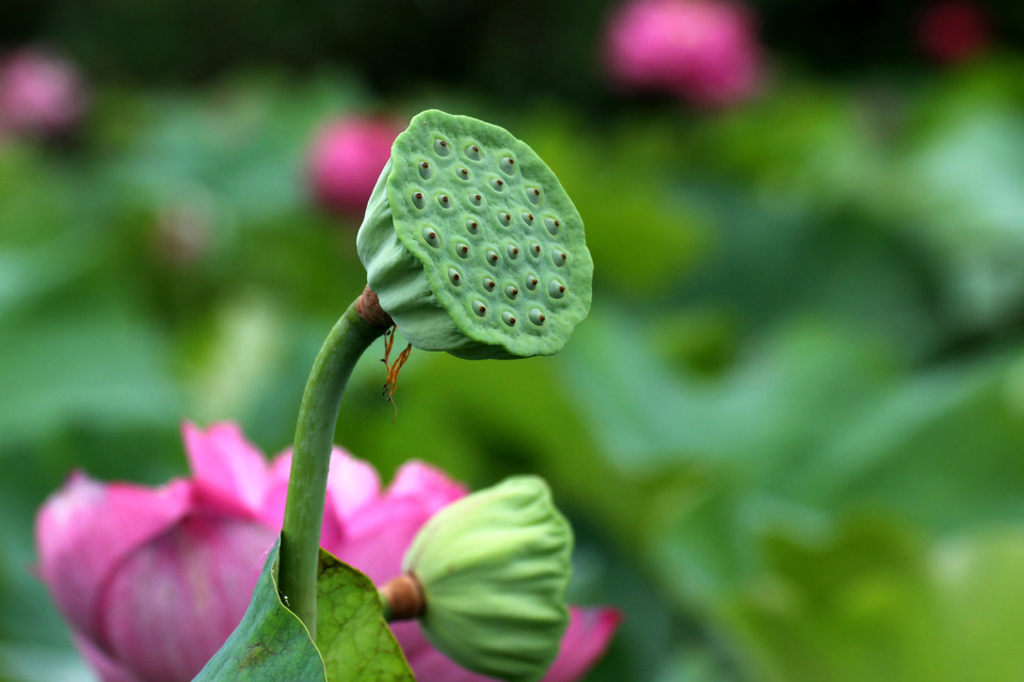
**Question:** The thick stem at column 316, row 461 — how wide is it in reality?
**Answer:** 1.3cm

**Question:** gripper aperture needed for the lotus seed pod at column 474, row 242?
**Answer:** 9.4cm

**Question:** So how far is the pink petal at column 97, row 537 from the lotus seed pod at column 474, row 242?
**Answer:** 27.7cm

**Question:** How far away does the pink petal at column 97, row 537 sit from the point where this was shot?
**Answer:** 80.0cm

